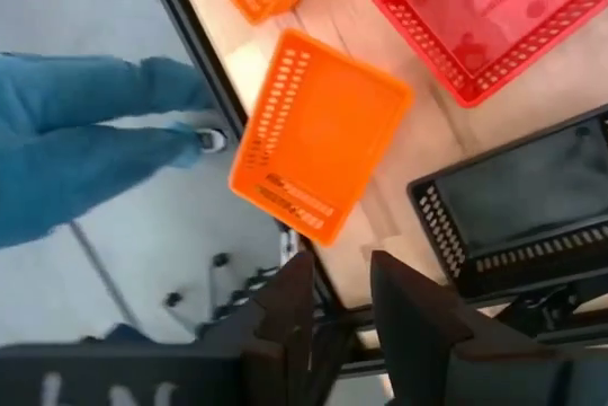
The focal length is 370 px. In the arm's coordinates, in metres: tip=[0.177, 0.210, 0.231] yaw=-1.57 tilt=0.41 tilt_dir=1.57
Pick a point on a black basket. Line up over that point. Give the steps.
Black basket: at (545, 213)
Spot straight below the gripper: (434, 135)
Error right in the image: about 0.097 m
Error up in the image: about -0.058 m
Image right, in the arm's axes = (cos(yaw), sin(yaw)) = (cos(-1.57), sin(-1.57)) = (0.001, -1.000)
Image up, in the arm's axes = (-sin(yaw), cos(yaw)) = (1.000, 0.001)
Move = error right * image right + error up * image up = 0.097 * (0.001, -1.000) + (-0.058) * (1.000, 0.001) = (-0.058, -0.097) m
Goal = tip + move = (0.177, 0.210) + (-0.058, -0.097) = (0.119, 0.113) m
Length of the move = sqrt((-0.058)^2 + (-0.097)^2) = 0.113 m
Lined up before moving (within 0.02 m)? 0.113 >= 0.02, so no
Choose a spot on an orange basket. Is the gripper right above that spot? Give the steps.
Orange basket: at (332, 105)
Spot straight below the gripper: (434, 135)
Error right in the image: about -0.094 m
Error up in the image: about 0.022 m
Image right, in the arm's axes = (cos(yaw), sin(yaw)) = (cos(-1.57), sin(-1.57)) = (0.001, -1.000)
Image up, in the arm's axes = (-sin(yaw), cos(yaw)) = (1.000, 0.001)
Move = error right * image right + error up * image up = -0.094 * (0.001, -1.000) + 0.022 * (1.000, 0.001) = (0.022, 0.094) m
Goal = tip + move = (0.177, 0.210) + (0.022, 0.094) = (0.199, 0.304) m
Length of the move = sqrt(0.022^2 + 0.094^2) = 0.097 m
Lined up (within 0.02 m)? 0.097 >= 0.02, so no
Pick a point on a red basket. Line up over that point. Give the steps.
Red basket: at (477, 40)
Spot straight below the gripper: (434, 135)
Error right in the image: about 0.024 m
Error up in the image: about 0.077 m
Image right, in the arm's axes = (cos(yaw), sin(yaw)) = (cos(-1.57), sin(-1.57)) = (0.001, -1.000)
Image up, in the arm's axes = (-sin(yaw), cos(yaw)) = (1.000, 0.001)
Move = error right * image right + error up * image up = 0.024 * (0.001, -1.000) + 0.077 * (1.000, 0.001) = (0.077, -0.024) m
Goal = tip + move = (0.177, 0.210) + (0.077, -0.024) = (0.254, 0.186) m
Length of the move = sqrt(0.077^2 + (-0.024)^2) = 0.081 m
Lined up before moving (within 0.02 m)? 0.081 >= 0.02, so no
